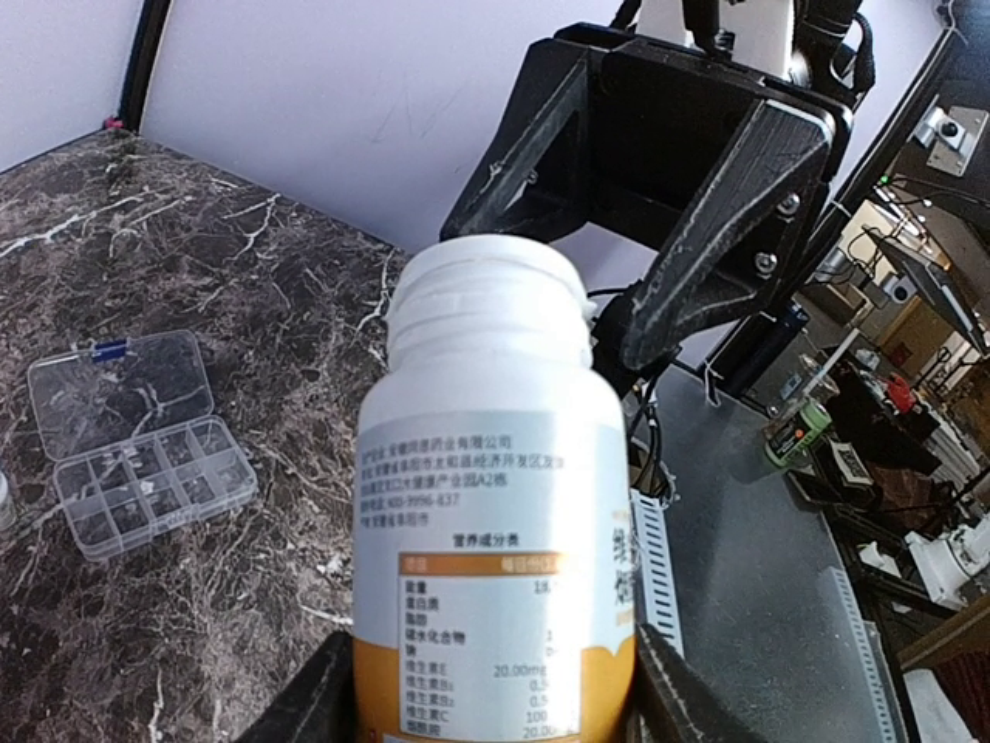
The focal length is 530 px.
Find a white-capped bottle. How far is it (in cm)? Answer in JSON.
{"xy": [492, 534], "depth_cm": 7.0}
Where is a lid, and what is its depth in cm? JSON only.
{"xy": [109, 393], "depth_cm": 32.0}
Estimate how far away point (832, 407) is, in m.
3.117
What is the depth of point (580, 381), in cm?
8.4
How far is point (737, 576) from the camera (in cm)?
49.3
